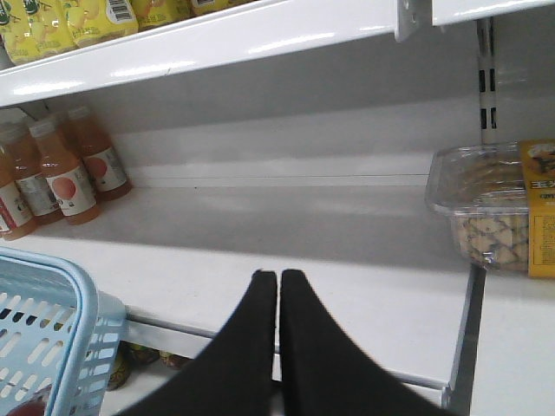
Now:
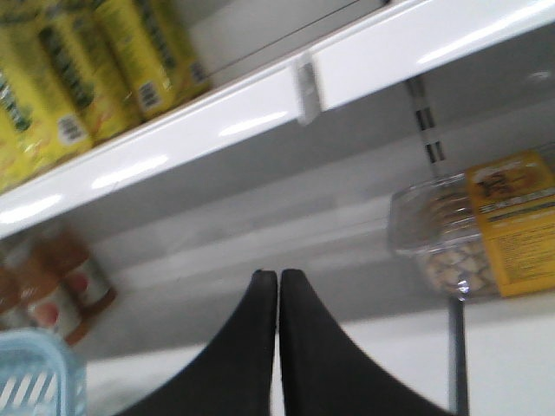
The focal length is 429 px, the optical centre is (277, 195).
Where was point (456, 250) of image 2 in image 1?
[497, 220]
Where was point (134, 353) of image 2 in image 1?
[143, 247]
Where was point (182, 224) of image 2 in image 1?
[209, 135]
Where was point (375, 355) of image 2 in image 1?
[383, 302]
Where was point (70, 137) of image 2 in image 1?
[117, 15]
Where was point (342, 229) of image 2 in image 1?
[371, 174]
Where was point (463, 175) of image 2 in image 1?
[518, 147]
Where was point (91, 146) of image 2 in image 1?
[138, 30]
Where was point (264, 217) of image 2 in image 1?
[294, 146]
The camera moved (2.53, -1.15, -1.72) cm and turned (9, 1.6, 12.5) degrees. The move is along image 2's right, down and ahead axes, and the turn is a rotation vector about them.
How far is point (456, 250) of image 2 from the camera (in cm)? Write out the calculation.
In image 1: (497, 220)
Lens distortion: small
With the camera's turn undone = (497, 220) rotated by (-9, -1.6, -12.5) degrees = (492, 240)
Shift in x = 492 - 456 = 36 px
Pixels from centre = 492 - 277 = 215 px
Depth = (focal length * move right - pixels from centre * move ahead) / shift = (429 * 2.53 - 215 * (-1.72)) / 36 = (1085.37 - (-369.8)) / 36 = 1455.17 / 36 = 40.4 cm
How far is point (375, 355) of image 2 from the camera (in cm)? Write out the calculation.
In image 1: (383, 302)
Lens distortion: small
With the camera's turn undone = (383, 302) rotated by (-9, -1.6, -12.5) degrees = (404, 350)
Shift in x = 404 - 375 = 29 px
Pixels from centre = 404 - 277 = 127 px
Depth = (focal length * move right - pixels from centre * move ahead) / shift = (429 * 2.53 - 127 * (-1.72)) / 29 = (1085.37 - (-218.44)) / 29 = 1303.81 / 29 = 45.0 cm
